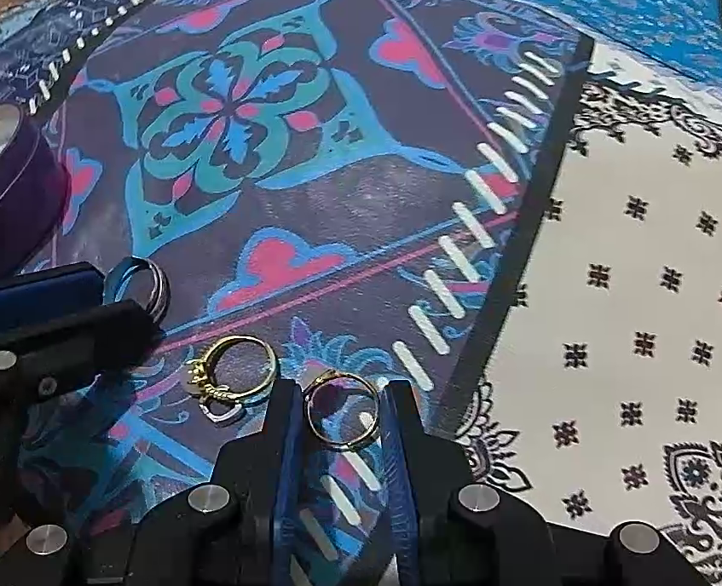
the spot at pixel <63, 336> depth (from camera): 11 cm.
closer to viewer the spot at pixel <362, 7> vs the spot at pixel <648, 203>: The spot at pixel <648, 203>.
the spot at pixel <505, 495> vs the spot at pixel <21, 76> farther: The spot at pixel <21, 76>.
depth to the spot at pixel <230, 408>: 13 cm.
